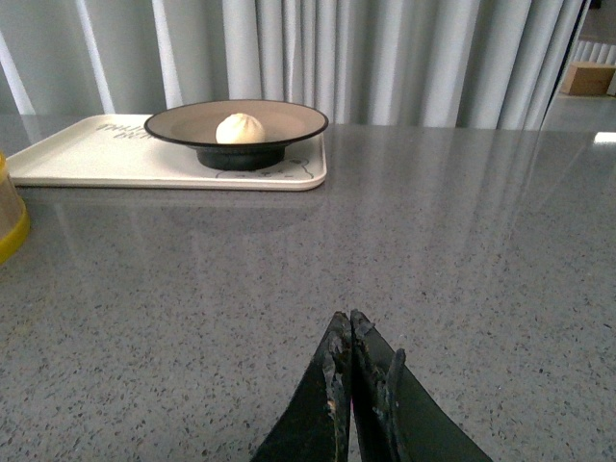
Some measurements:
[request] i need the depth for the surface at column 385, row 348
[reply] 8.2 cm.
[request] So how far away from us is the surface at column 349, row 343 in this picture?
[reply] 8.4 cm.
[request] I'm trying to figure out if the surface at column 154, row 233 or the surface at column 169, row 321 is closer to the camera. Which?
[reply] The surface at column 169, row 321.
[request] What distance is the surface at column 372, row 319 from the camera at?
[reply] 25.2 cm.
